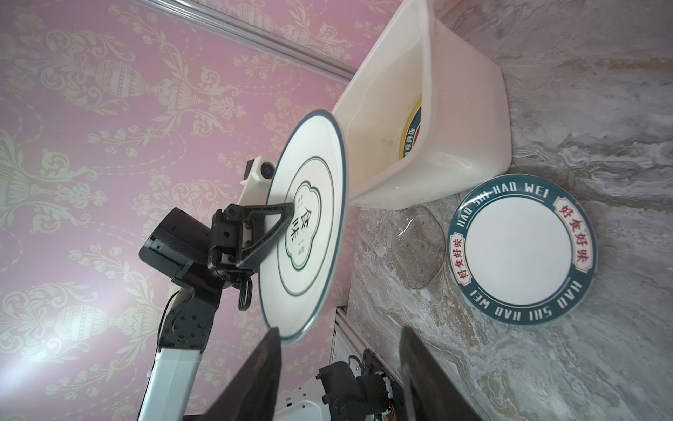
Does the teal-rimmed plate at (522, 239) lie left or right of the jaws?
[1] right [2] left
1
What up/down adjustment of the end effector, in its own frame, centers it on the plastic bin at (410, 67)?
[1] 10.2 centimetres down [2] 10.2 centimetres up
2
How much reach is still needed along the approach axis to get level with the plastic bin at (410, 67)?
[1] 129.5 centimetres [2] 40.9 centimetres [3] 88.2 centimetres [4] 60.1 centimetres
2
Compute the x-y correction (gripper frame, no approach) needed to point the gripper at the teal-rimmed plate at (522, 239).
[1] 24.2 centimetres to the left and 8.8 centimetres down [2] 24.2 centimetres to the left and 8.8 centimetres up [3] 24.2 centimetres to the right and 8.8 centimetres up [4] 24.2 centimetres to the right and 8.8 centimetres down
4
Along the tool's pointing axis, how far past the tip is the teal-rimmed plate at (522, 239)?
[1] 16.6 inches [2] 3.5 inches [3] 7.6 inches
3
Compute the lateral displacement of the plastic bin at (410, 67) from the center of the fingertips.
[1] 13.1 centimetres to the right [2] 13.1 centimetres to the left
1
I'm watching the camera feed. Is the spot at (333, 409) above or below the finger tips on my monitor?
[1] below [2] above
1
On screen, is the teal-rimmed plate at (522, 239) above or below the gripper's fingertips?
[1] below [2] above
2
